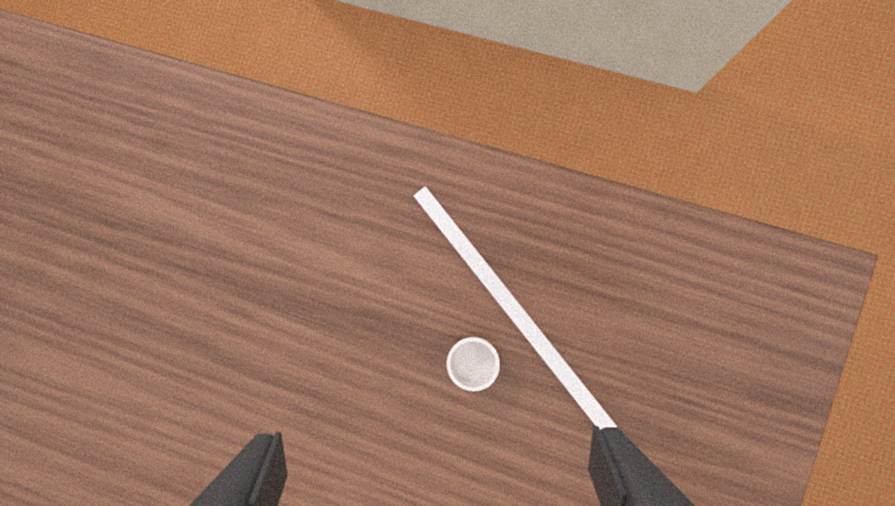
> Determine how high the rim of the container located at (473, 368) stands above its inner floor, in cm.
1.4
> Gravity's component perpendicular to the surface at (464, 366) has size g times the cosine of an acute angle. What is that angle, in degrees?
0
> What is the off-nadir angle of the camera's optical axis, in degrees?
7
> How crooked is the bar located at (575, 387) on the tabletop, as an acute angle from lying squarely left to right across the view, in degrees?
52
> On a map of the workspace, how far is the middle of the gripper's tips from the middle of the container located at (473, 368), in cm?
2.4
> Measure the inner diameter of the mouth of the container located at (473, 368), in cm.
3.2
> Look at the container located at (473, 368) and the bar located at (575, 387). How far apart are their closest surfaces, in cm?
2.2
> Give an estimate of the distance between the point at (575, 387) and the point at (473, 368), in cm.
7.2
